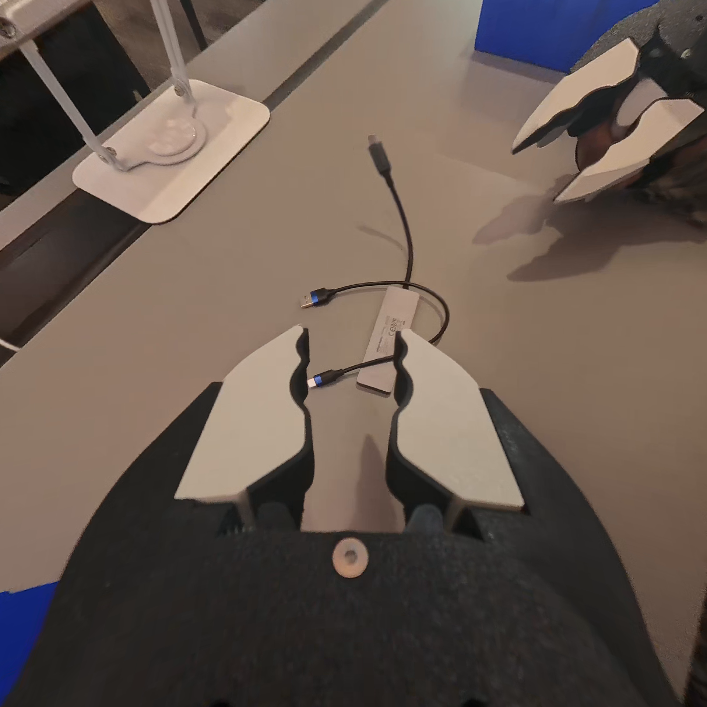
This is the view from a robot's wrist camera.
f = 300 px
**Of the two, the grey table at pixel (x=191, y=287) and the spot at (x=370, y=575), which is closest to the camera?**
the spot at (x=370, y=575)

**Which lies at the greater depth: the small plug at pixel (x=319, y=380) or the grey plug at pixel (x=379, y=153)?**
the grey plug

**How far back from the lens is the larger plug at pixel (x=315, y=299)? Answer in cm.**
28.8cm

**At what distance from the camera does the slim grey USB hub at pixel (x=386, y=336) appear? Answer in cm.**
27.6cm

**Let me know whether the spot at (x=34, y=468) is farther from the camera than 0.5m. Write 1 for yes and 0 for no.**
0

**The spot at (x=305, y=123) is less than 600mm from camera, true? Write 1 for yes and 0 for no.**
1

